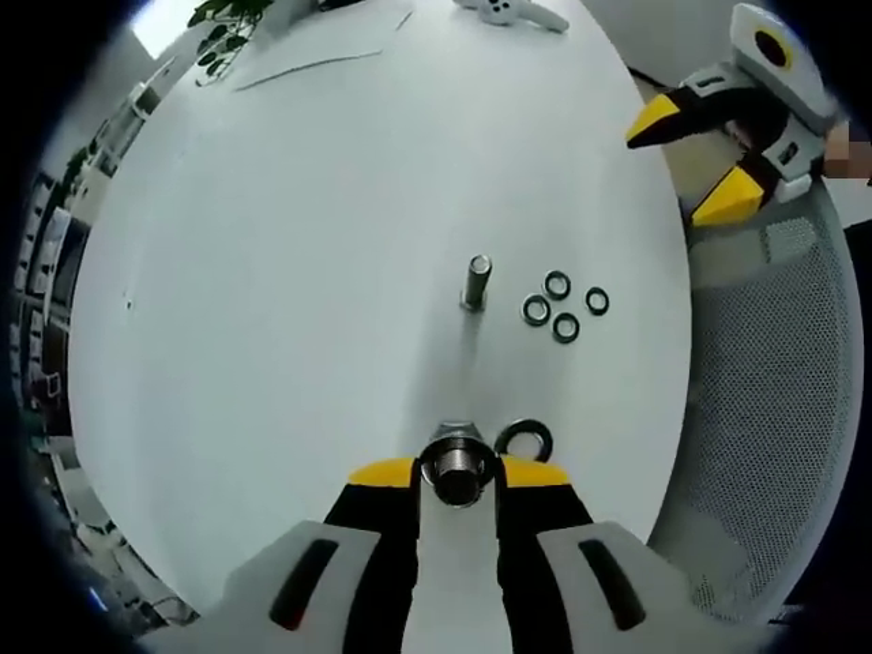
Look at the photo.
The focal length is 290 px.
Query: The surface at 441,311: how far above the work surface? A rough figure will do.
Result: about 0 cm
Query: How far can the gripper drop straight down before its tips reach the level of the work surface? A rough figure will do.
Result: about 4 cm
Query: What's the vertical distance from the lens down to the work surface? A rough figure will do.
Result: about 17 cm
